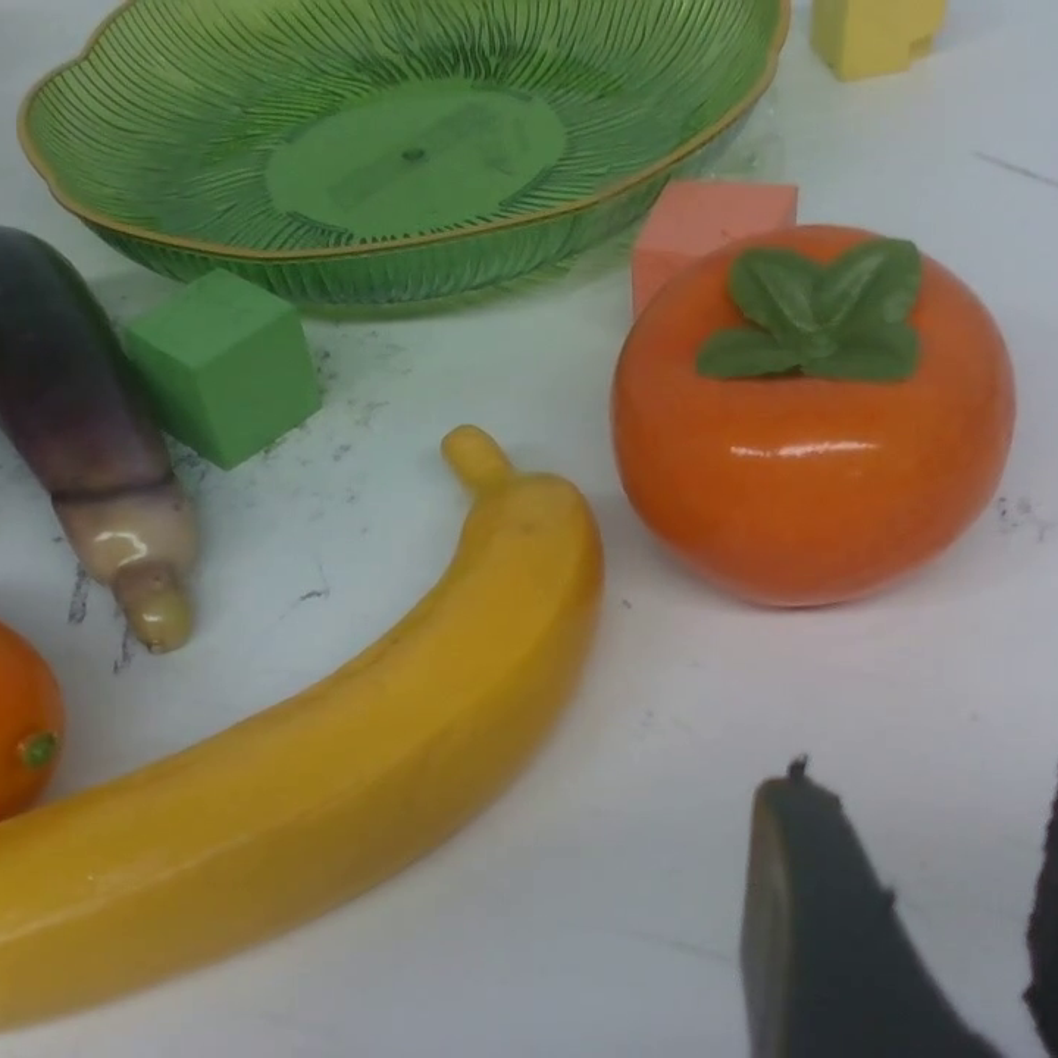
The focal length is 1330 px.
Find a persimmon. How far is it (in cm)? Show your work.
Location: (813, 372)
Opposite edges: (671, 551), (951, 271)
Span in the image = sqrt((951 - 671)^2 + (551 - 271)^2) = 396 px
True span ≈ 8.1 cm
Distance = focal length * true span / span in the image = 1330 * 8.1 / 396 = 27.2 cm
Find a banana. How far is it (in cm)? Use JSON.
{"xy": [166, 869], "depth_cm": 22.5}
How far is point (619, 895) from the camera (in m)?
0.250
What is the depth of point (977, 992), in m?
0.227
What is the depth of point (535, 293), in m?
0.401
